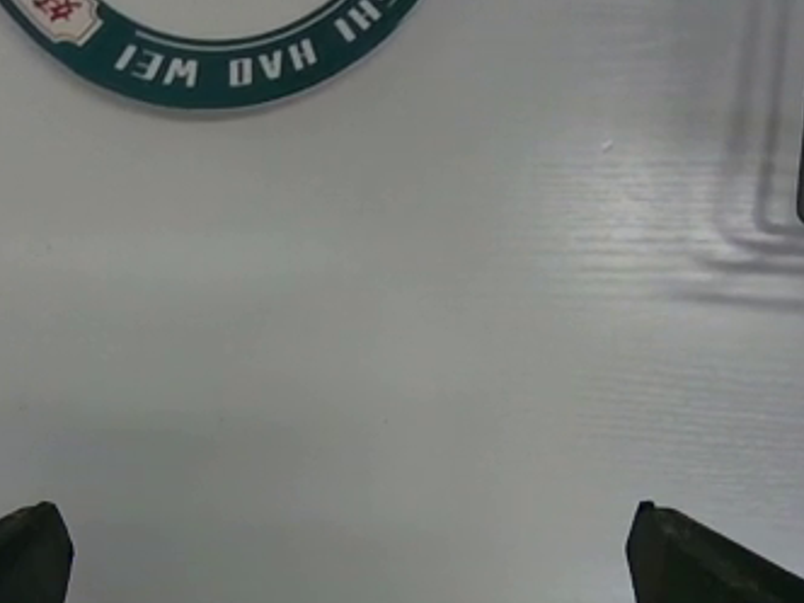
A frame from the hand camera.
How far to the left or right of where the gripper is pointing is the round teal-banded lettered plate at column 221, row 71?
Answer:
1.9 inches to the left
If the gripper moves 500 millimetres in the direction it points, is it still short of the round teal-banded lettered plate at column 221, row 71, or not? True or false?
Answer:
false
